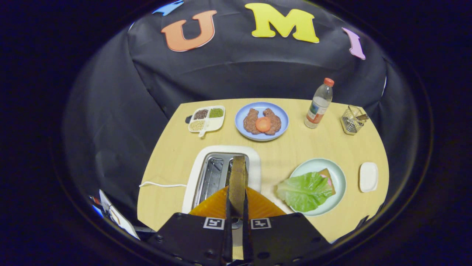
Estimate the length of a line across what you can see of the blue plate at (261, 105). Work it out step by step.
True size ≈ 21.1 cm
Edge pixels: (235, 121), (288, 121)
Size in pixels = 288 - 235 = 53 px
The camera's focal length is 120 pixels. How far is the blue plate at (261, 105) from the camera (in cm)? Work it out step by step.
Distance = focal length × true size / size in pixels = 120 × 21.1 / 53 = 47.8 cm
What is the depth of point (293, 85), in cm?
59.7
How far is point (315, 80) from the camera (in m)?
0.531
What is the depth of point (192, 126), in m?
0.473
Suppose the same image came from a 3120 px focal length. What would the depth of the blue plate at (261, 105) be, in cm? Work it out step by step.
Distance = focal length × true size / size in pixels = 3120 × 21.1 / 53 = 1242.1 cm
